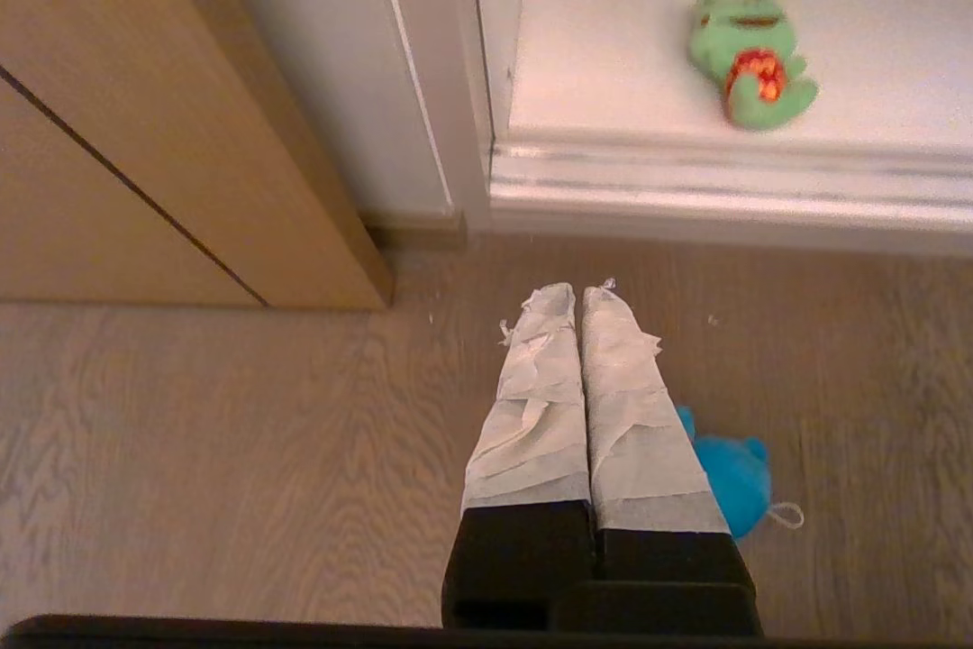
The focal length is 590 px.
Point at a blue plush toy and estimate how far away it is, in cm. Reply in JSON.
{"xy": [732, 458], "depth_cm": 58.7}
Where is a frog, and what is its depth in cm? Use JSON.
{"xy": [743, 41], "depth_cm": 67.3}
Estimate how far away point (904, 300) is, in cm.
71.7
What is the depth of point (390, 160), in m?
0.623
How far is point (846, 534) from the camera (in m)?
0.629
